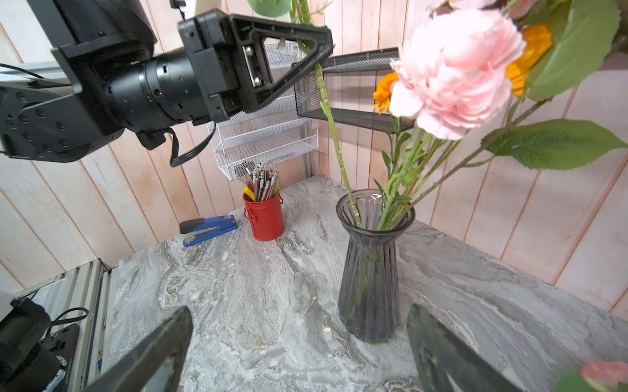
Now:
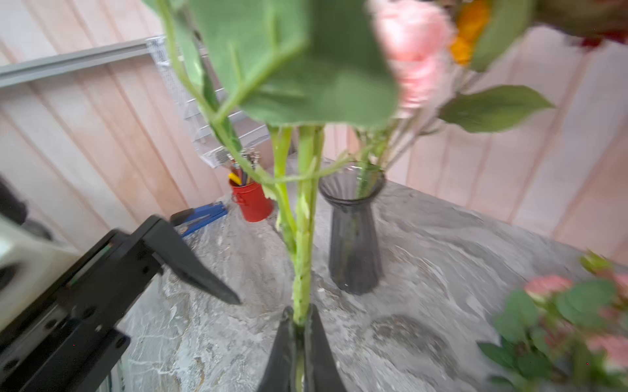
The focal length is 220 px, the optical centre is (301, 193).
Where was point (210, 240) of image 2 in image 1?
[215, 254]
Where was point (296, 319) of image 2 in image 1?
moved
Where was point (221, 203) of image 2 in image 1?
[232, 217]
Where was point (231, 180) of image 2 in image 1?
[245, 195]
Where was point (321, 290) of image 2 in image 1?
[327, 330]
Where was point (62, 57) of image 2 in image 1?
hidden
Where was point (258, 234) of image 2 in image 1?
[266, 255]
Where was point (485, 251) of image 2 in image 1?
[525, 314]
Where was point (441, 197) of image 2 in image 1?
[470, 243]
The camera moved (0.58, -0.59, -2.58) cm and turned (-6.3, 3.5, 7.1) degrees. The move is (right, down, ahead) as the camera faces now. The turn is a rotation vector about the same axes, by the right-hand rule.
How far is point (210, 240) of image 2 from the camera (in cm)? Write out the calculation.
In image 1: (215, 254)
Lens distortion: small
Without the rotation = (215, 254) rotated by (6.3, -3.5, -7.1) degrees = (208, 241)
Disparity in x = 208 - 210 = -2 px, too small to triangulate
Estimated depth ≈ 60.5 cm
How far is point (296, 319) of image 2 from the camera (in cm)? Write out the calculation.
In image 1: it moved, so can't triangulate
Estimated depth ≈ 8.4 cm
